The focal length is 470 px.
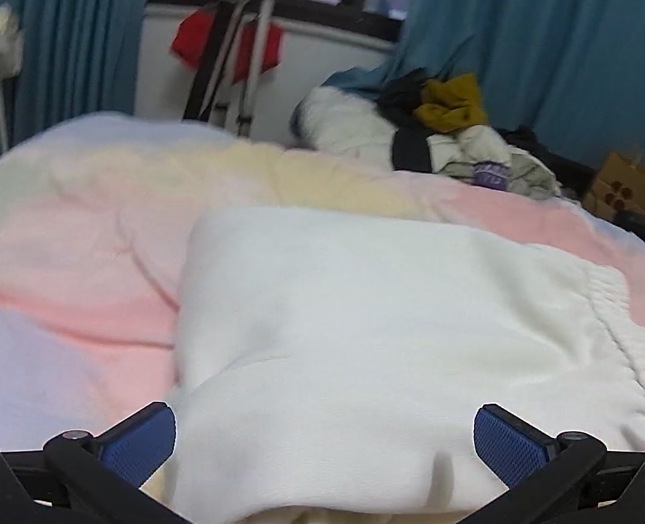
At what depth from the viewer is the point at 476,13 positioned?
61.97 inches

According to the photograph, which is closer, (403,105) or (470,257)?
(470,257)

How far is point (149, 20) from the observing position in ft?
5.489

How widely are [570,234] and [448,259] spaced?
552mm

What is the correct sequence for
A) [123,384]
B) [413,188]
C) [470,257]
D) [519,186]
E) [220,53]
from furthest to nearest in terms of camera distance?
[519,186] → [220,53] → [413,188] → [470,257] → [123,384]

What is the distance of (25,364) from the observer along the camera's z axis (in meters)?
0.287

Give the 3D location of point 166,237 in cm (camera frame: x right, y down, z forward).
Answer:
(-17.3, -2.8, 49.7)

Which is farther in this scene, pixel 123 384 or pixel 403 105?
pixel 403 105

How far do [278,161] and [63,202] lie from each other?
14.13 inches

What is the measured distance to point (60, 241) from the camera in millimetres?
442

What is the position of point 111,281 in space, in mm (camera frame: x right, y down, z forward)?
(-198, 16, 405)

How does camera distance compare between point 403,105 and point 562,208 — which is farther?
point 403,105

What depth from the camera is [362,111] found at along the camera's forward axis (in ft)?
4.840

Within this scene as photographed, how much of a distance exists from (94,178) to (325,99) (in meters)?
1.101

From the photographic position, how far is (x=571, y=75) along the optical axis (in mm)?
1683

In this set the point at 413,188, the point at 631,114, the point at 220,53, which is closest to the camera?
the point at 413,188

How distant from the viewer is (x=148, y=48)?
1725 millimetres

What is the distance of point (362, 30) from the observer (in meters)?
1.743

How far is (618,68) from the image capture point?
1637 millimetres

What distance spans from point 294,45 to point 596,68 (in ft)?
4.277

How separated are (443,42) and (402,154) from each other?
0.626 metres

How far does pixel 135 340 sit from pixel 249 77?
135.1cm

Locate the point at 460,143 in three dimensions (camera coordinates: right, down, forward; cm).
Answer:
(43.2, -37.7, 138.9)
